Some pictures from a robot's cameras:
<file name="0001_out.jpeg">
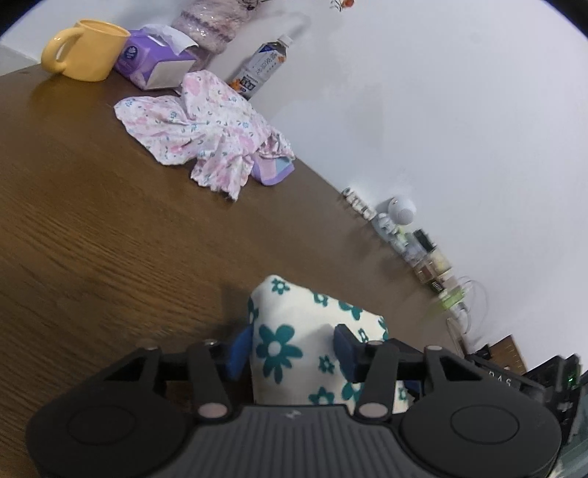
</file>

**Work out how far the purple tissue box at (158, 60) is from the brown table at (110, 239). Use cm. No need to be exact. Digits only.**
32

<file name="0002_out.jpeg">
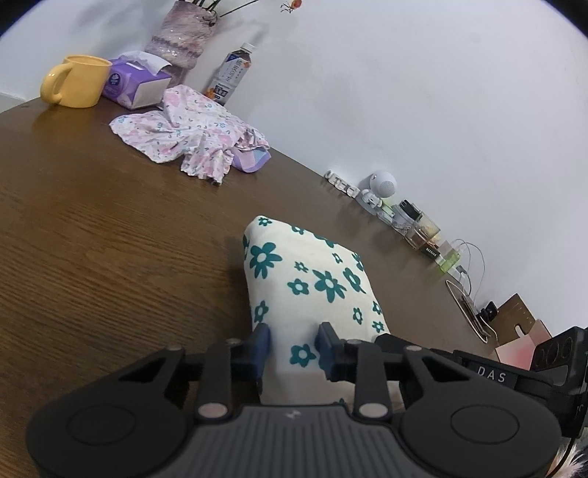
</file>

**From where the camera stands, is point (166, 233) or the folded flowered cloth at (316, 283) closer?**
folded flowered cloth at (316, 283)

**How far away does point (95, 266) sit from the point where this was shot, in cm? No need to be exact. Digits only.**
16

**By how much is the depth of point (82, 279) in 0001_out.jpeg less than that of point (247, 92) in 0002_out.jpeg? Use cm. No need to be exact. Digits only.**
47

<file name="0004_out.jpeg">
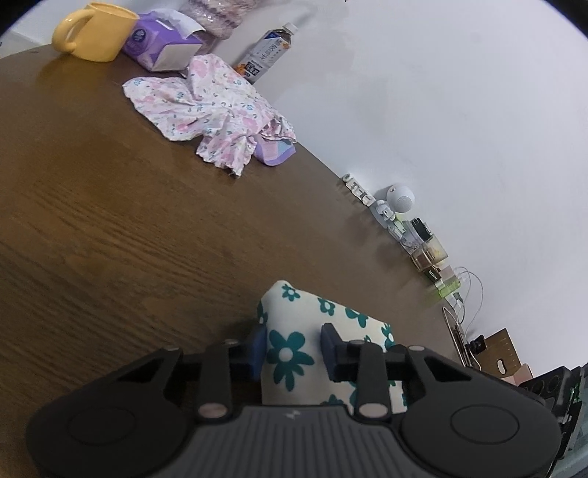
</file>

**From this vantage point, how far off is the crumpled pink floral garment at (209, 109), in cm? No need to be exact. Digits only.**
31

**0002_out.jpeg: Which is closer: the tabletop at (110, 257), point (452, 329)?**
tabletop at (110, 257)

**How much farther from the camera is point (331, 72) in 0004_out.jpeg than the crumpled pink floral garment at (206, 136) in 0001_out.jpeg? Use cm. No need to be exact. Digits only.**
24

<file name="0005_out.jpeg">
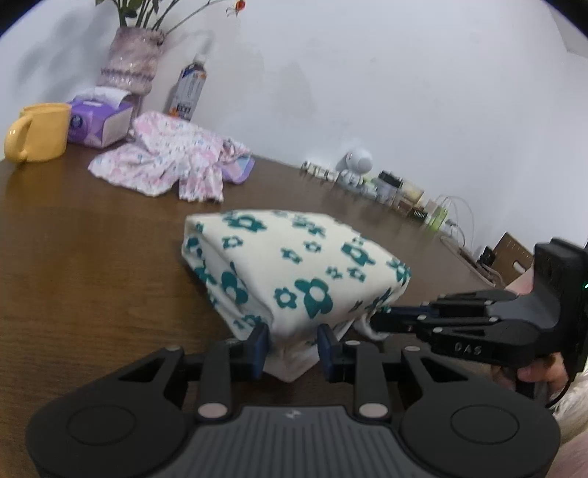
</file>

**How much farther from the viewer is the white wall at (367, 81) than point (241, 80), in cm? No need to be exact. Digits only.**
10

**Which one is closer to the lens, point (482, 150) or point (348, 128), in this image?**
point (348, 128)

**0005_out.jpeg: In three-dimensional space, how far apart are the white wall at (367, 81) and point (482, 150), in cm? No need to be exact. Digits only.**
74

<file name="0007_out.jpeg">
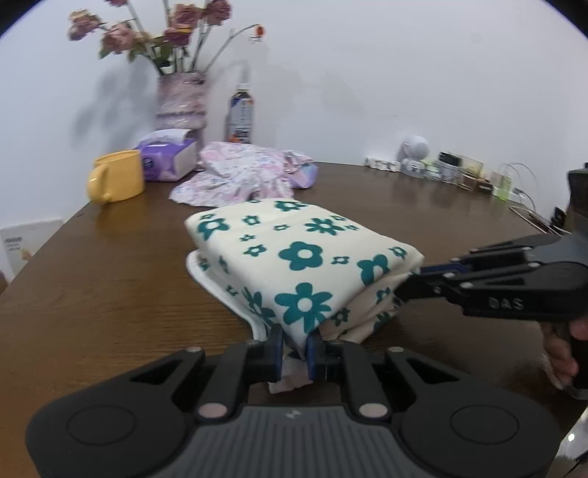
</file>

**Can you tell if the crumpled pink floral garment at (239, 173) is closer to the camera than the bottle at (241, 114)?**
Yes

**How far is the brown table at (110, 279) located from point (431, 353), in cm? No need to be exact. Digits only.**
30

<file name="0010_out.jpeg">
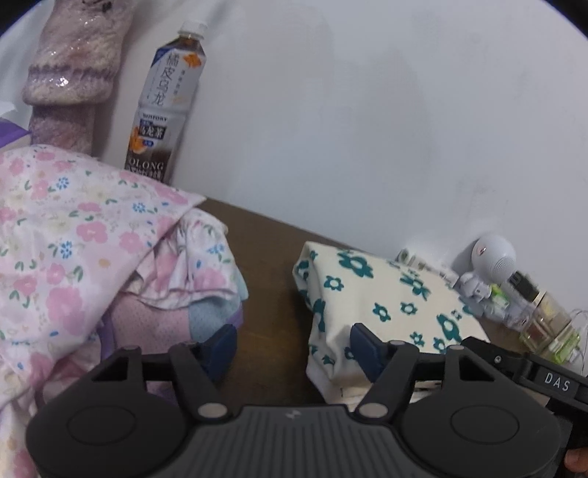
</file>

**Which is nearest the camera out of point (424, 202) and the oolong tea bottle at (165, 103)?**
oolong tea bottle at (165, 103)

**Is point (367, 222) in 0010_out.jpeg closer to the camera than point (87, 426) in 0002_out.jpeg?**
No

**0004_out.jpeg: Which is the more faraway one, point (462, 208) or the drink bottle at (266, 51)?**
point (462, 208)

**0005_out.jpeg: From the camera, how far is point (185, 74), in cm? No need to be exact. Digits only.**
46

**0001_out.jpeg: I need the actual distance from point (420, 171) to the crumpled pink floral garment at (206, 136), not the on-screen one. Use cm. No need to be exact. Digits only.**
63

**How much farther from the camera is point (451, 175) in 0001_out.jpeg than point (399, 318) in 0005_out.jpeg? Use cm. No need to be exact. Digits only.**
48

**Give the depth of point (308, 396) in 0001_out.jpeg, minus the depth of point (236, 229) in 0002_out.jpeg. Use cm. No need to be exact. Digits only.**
-17

